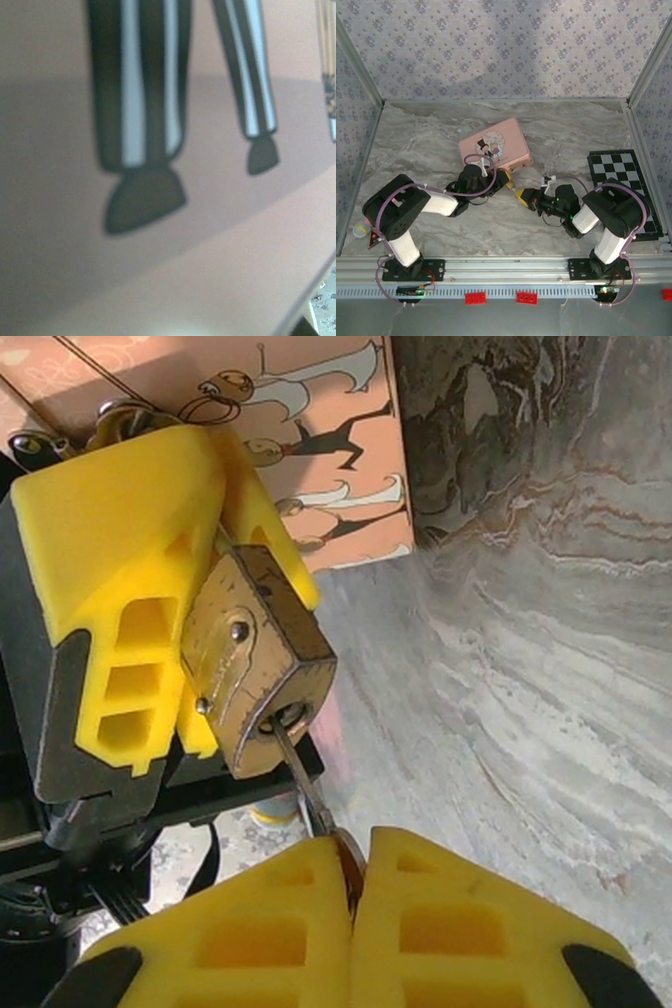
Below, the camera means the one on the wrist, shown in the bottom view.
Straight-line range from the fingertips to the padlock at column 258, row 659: 3.6 cm.
